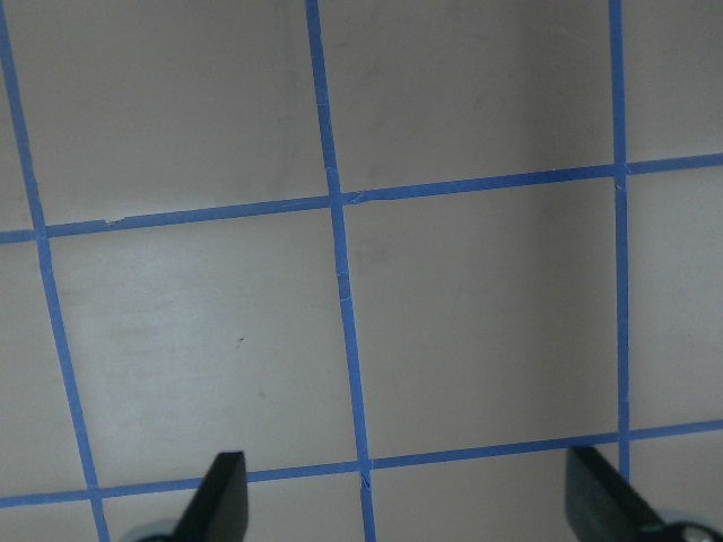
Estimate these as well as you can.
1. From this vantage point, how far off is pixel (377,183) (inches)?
about 17.1in
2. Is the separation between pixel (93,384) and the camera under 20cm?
nope
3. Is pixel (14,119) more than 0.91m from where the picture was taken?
nope
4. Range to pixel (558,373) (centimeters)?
about 46.6cm
